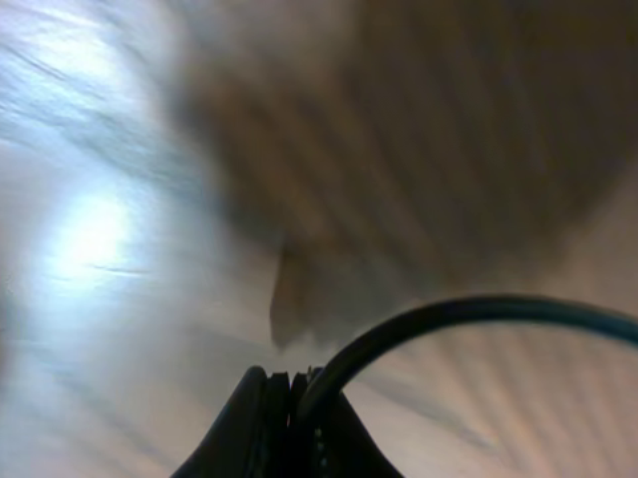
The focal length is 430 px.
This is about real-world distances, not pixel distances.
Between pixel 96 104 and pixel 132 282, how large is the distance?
0.122 ft

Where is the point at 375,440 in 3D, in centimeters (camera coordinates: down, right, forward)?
(6.1, 1.7, 13.1)

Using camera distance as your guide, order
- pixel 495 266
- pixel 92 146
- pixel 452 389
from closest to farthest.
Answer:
pixel 92 146 < pixel 495 266 < pixel 452 389

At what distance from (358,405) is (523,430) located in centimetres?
5.8

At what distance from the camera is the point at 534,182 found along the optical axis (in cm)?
8.8

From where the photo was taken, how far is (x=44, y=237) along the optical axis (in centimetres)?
7.9

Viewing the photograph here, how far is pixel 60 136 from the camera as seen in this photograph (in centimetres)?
7.0

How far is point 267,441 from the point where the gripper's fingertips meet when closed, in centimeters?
2.5

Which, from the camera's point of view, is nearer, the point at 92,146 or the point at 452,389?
the point at 92,146

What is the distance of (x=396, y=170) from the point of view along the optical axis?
0.271ft

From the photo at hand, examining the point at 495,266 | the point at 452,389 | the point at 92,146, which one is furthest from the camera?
the point at 452,389

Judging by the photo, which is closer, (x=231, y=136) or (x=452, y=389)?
(x=231, y=136)

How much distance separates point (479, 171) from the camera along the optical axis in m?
0.09

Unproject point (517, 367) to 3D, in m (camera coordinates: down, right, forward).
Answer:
(0.035, 0.054, 0.121)

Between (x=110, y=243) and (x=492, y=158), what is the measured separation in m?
0.07

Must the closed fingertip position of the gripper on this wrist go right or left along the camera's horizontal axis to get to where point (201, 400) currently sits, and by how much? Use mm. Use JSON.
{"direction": "left", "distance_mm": 23}

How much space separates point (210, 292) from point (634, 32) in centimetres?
9.0

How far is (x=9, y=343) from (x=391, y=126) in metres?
0.10

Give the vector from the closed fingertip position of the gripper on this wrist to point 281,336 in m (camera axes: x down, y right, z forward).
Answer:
(-0.011, -0.001, 0.007)

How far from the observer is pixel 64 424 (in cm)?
11.0

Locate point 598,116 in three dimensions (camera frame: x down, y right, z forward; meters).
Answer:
(-0.023, 0.051, 0.082)

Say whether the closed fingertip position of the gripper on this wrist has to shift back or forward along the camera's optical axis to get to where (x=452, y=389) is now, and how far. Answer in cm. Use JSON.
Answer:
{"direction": "forward", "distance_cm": 2.7}

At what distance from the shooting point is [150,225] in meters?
0.08

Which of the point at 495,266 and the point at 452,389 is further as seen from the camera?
the point at 452,389

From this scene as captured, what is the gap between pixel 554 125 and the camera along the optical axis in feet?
0.27

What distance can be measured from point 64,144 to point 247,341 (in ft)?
0.19

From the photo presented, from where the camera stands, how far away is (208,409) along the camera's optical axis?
0.11 metres
